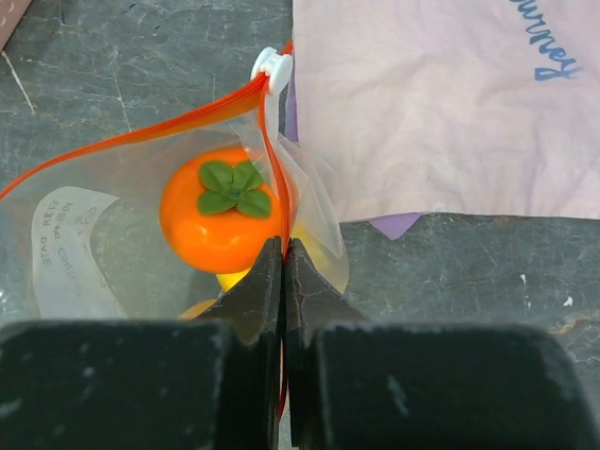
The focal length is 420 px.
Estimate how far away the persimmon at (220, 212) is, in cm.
25.3
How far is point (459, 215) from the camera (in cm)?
37.9
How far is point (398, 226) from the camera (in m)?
0.37
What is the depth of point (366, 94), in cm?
37.5
